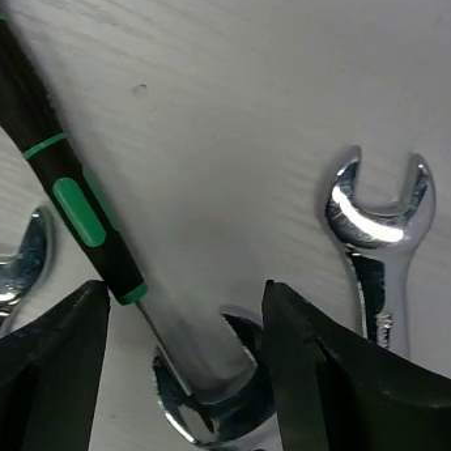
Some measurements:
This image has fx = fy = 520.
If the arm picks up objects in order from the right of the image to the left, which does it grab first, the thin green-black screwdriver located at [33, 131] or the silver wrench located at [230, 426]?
The silver wrench.
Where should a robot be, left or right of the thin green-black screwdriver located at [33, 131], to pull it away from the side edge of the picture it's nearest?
Right.
